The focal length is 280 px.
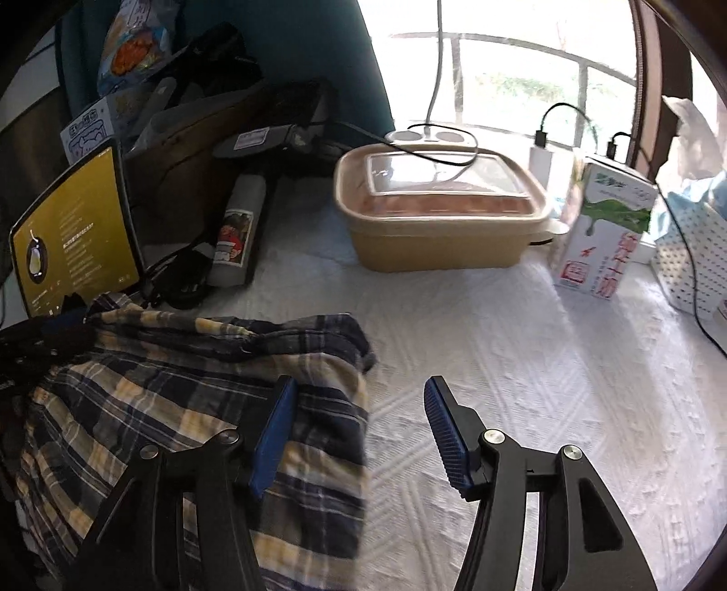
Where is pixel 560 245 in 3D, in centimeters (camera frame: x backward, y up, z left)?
(-16.9, 5.1, -15.0)

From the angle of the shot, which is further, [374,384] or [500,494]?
[374,384]

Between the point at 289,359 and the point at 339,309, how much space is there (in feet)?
0.25

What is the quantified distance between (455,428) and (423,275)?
137mm

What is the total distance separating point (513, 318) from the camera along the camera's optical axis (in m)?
0.17

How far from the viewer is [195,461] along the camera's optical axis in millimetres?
65

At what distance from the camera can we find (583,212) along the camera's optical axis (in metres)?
0.13

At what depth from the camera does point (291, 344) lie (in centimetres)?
12.0

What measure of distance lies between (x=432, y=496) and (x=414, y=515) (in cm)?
1.3

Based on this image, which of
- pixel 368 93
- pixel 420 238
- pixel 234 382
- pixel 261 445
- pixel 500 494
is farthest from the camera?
pixel 368 93

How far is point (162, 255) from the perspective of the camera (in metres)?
0.23

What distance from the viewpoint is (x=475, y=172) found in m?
0.18

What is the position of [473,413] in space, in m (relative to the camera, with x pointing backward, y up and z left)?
(-0.087, -0.035, -0.039)

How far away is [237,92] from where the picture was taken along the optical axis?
0.729 feet

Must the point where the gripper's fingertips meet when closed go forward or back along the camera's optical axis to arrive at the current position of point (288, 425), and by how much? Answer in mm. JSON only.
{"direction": "back", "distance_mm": 32}

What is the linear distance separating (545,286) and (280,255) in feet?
0.73

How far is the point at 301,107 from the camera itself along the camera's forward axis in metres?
0.19

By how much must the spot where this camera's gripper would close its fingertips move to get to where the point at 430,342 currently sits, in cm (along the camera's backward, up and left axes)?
(-3.6, 1.9, -4.1)

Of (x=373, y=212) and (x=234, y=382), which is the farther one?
(x=373, y=212)

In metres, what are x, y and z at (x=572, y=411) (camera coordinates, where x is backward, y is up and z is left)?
(-0.120, -0.057, -0.122)

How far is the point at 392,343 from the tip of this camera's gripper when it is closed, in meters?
0.05

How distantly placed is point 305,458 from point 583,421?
15.0 cm

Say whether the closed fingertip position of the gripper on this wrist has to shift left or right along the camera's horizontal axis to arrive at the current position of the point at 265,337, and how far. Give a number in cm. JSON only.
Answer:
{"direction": "left", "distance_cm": 4.4}

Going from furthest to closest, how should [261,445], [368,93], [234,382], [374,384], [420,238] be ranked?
[368,93] > [420,238] > [374,384] > [234,382] > [261,445]

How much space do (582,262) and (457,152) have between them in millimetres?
143

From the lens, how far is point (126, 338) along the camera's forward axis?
0.12m

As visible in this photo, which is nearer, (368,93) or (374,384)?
(374,384)
